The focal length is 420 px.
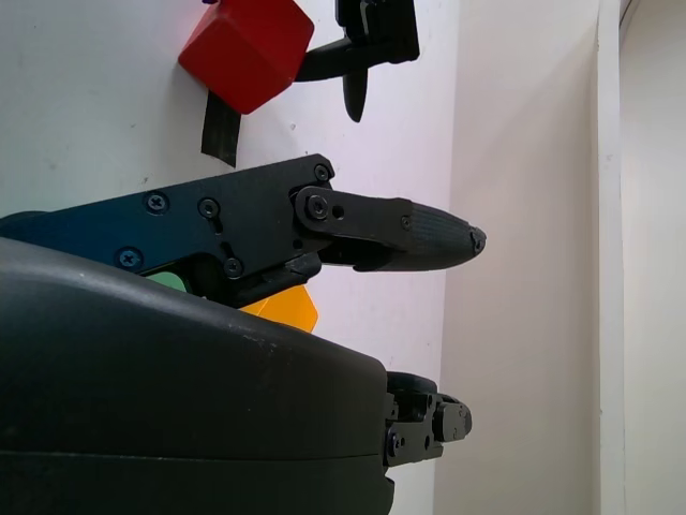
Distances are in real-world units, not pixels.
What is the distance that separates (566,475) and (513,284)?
0.28 metres

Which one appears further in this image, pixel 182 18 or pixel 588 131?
pixel 588 131

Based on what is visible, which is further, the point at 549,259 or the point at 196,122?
the point at 549,259

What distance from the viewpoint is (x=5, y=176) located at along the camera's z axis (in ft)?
0.54

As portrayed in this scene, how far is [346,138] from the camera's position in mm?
422

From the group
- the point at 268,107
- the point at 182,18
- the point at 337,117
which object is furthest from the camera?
the point at 337,117

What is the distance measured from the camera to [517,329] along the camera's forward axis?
65.0 cm

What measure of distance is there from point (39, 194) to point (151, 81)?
3.45 inches

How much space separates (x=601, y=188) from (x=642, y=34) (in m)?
0.39

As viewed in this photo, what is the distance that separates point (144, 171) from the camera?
0.22 meters

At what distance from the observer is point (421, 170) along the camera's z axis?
2.032 feet

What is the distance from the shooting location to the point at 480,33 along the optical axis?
0.77m

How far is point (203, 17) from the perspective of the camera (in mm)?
246

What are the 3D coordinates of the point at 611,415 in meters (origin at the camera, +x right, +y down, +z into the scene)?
(0.336, 0.203, 0.540)

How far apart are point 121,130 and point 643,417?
772 mm

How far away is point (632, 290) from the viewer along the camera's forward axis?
67.9 cm

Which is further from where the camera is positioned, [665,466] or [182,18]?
[665,466]

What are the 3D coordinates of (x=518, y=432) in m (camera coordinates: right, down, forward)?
(0.245, 0.256, 0.616)

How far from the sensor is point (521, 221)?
68.4 cm

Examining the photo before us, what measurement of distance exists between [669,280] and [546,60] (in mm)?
418

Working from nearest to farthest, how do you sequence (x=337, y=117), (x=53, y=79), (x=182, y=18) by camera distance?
(x=53, y=79), (x=182, y=18), (x=337, y=117)

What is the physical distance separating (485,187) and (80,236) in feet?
2.36

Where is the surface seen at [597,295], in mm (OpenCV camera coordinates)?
(343, 52, 585)
